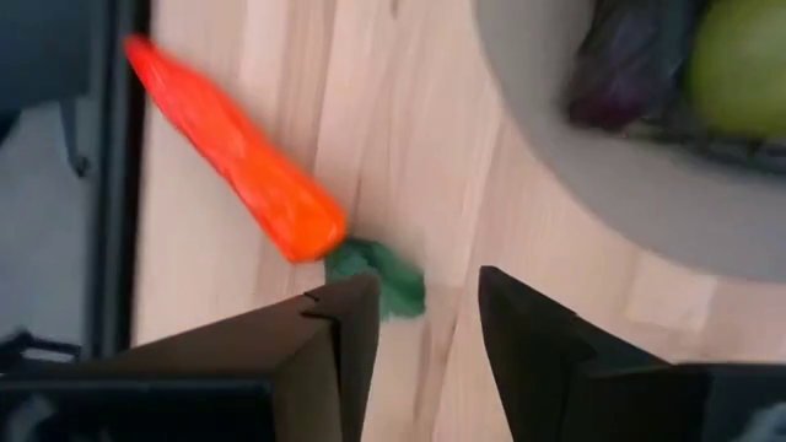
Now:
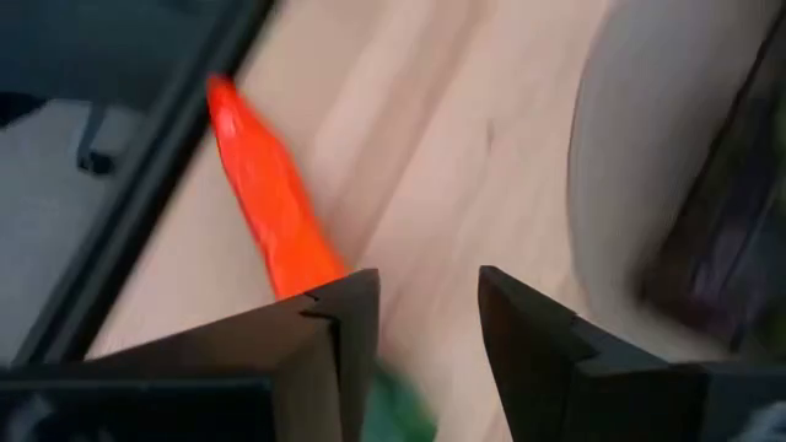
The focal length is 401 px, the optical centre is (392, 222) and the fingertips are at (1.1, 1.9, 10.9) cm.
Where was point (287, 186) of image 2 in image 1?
[229, 119]
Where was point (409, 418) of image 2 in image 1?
[394, 272]
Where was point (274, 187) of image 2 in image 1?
[215, 122]
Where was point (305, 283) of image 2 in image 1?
[271, 193]
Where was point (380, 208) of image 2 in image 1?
[317, 106]
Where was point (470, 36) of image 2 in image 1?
out of view
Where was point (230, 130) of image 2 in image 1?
[160, 85]
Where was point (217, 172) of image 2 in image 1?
[168, 127]
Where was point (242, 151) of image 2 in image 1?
[177, 100]
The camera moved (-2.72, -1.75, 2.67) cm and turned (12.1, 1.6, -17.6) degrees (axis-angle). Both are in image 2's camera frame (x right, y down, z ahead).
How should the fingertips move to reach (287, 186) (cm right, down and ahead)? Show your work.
Same point in image 1: (229, 119)
Lens distortion: small
Corrected for the turn = (229, 119) rotated by (-12.1, -1.6, 17.6) degrees = (248, 160)
Shift in x = 248 - 287 = -39 px
Pixels from centre = 248 - 392 = -144 px
Depth = (focal length * move right - pixels from centre * move ahead) / shift = (401 * (-2.72) - (-144) * 2.67) / (-39) = (-1090.72 - (-384.48)) / (-39) = -706.24 / (-39) = 18.1 cm
Right of the camera = (x - centre x) * depth / focal length = (287 - 392) * 18.1 / 401 = -4.7 cm
Down from the camera = (y - centre y) * depth / focal length = (186 - 222) * 18.1 / 401 = -1.6 cm
Offset = (right, down, depth) - fingertips = (-4.7, -1.6, 18.1) - (1.1, 1.9, 10.9) = (-5.8, -3.5, 7.2) cm
Would the fingertips close on that exact spot? no
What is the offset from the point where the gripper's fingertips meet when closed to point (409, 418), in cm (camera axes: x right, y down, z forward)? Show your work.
Same point in image 1: (394, 272)
Lens distortion: small
Corrected for the turn = (394, 272) rotated by (-12.1, -1.6, 17.6) degrees = (353, 357)
Shift in y = 357 - 418 = -61 px
Pixels from centre = 357 - 222 = 135 px
Depth = (focal length * move down - pixels from centre * move ahead) / shift = (401 * (-1.75) - 135 * 2.67) / (-61) = (-701.75 - 360.45) / (-61) = -1062.2 / (-61) = 17.4 cm
Right of the camera = (x - centre x) * depth / focal length = (409 - 392) * 17.4 / 401 = 0.7 cm
Down from the camera = (y - centre y) * depth / focal length = (418 - 222) * 17.4 / 401 = 8.5 cm
Offset = (right, down, depth) - fingertips = (0.7, 8.5, 17.4) - (1.1, 1.9, 10.9) = (-0.4, 6.6, 6.5) cm
Would the fingertips close on that exact spot? no
